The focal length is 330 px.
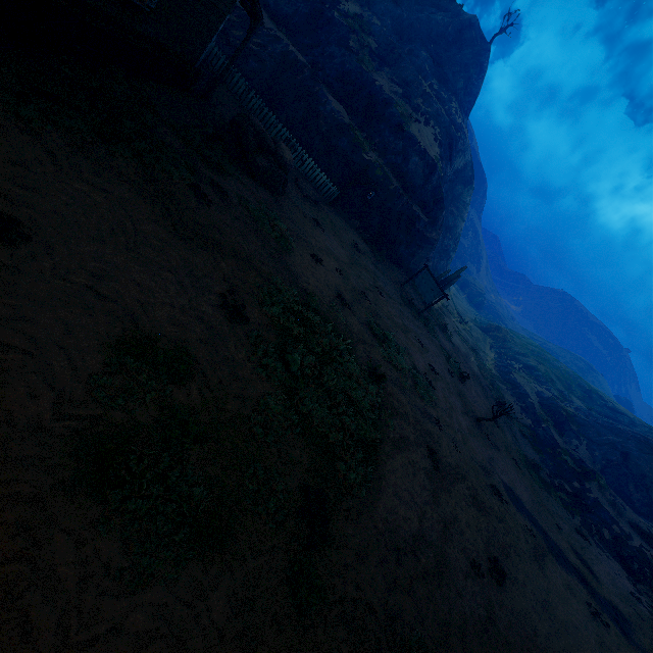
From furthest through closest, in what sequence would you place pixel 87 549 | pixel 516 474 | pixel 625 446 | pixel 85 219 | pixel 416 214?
pixel 625 446, pixel 416 214, pixel 516 474, pixel 85 219, pixel 87 549

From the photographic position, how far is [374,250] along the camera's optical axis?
22.1 m

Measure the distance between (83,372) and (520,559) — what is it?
1250 cm

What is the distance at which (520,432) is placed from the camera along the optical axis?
2417cm

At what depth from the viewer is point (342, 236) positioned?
17.6 m

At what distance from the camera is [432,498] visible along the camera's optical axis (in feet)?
27.6

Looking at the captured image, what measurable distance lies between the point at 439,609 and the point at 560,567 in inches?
336

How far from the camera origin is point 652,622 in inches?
496

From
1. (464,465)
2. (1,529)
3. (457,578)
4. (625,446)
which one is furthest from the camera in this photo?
(625,446)

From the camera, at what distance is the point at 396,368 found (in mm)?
12055

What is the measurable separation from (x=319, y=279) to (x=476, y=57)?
144 feet

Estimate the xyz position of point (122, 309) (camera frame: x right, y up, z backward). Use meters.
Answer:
(-3.00, 0.25, -4.80)

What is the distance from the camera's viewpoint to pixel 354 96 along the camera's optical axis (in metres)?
24.5

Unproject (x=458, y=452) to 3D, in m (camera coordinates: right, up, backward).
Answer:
(4.76, -4.53, -11.75)

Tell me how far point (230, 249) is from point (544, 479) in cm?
2270

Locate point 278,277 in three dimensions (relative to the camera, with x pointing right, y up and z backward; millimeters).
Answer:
(-1319, 1346, -8883)

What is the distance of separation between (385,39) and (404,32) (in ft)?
24.9

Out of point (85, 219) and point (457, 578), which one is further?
point (457, 578)

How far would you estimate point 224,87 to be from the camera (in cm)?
1683

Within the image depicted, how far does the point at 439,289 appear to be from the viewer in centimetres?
2083

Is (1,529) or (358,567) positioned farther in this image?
(358,567)

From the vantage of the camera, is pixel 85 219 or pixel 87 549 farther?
pixel 85 219

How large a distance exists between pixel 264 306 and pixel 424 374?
919 cm
